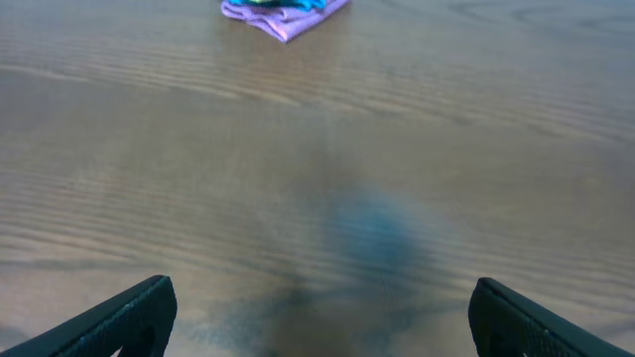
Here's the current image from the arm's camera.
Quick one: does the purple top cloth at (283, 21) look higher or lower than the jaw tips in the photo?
Higher

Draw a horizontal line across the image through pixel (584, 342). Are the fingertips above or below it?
Above

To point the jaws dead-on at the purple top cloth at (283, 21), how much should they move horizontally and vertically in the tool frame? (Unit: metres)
Left: 0.044 metres, up: 0.073 metres

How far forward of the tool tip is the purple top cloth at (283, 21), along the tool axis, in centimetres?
36.0 centimetres

